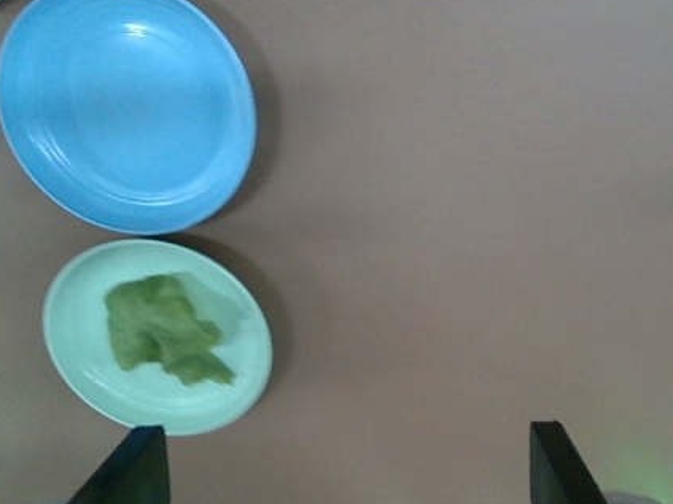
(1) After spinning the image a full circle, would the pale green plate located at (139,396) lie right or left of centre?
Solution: Left.
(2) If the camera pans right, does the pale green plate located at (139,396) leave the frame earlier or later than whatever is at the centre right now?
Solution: Earlier.
